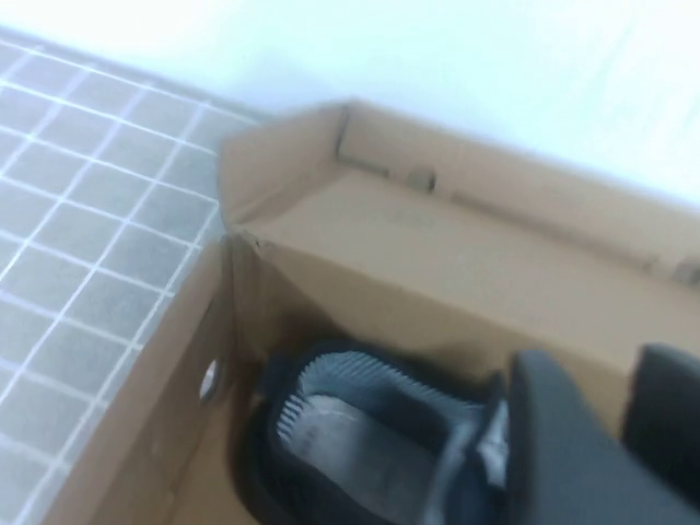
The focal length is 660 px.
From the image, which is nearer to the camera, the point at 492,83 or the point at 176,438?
the point at 176,438

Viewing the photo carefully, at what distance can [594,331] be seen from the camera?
30.0 centimetres

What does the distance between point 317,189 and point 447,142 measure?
110 mm

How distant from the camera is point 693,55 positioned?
355 mm

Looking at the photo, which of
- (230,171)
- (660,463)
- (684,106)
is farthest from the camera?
(684,106)

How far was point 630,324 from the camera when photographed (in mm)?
323

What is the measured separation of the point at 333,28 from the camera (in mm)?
435

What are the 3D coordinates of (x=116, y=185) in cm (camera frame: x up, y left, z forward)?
(6.0, 16.0, 47.2)

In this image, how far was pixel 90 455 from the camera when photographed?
23.2 cm

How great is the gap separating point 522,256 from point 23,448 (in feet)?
0.96

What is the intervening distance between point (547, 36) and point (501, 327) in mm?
192

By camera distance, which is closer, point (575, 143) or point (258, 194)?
point (258, 194)

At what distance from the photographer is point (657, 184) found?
0.41 m

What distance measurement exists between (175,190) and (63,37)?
18.7cm

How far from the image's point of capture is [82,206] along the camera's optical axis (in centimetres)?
45.9

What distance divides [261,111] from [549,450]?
47.4 cm

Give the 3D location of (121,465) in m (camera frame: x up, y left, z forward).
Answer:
(-0.070, 0.078, 0.238)

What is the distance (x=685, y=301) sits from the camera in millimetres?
394

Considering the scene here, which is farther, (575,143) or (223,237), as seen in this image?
(575,143)

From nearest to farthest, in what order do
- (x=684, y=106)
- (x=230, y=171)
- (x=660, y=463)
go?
1. (x=660, y=463)
2. (x=230, y=171)
3. (x=684, y=106)

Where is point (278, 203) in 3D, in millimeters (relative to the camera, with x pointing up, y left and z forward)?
(33, 31, 329)

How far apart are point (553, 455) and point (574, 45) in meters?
0.36

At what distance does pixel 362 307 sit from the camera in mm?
308
